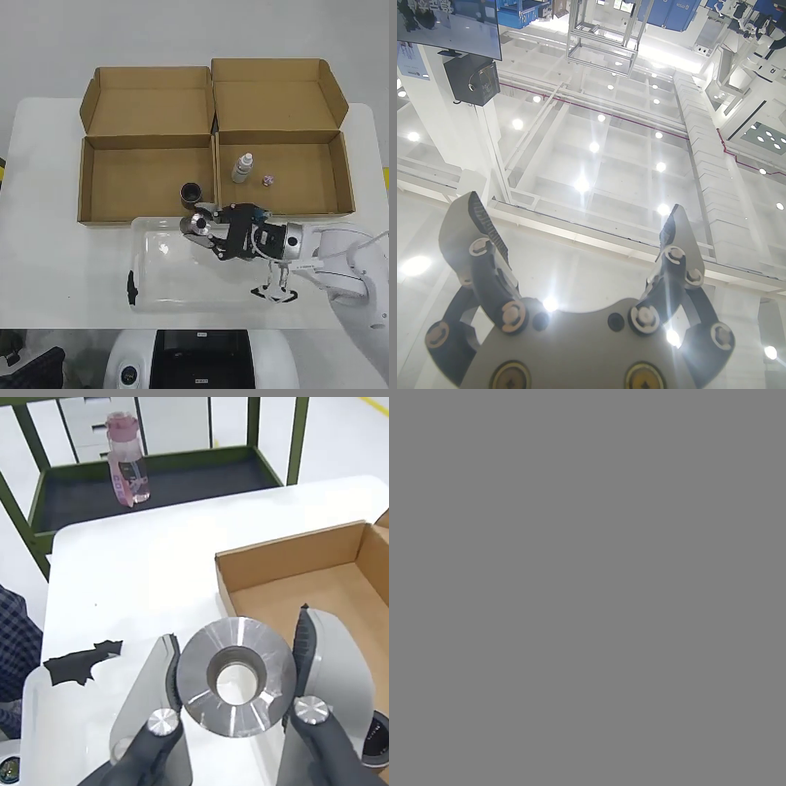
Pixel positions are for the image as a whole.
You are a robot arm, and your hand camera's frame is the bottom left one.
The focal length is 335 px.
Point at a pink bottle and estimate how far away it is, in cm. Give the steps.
Pixel: (128, 460)
Edge pixels: (107, 462), (143, 456)
Apparent span = √((143 - 107)² + (462 - 456)²) = 36 px
Actual span ≈ 8.9 cm
Distance = focal length × actual span / apparent span = 335 × 8.9 / 36 = 82.8 cm
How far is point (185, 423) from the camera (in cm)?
166.6
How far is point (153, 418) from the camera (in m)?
1.61
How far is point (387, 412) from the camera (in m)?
2.47
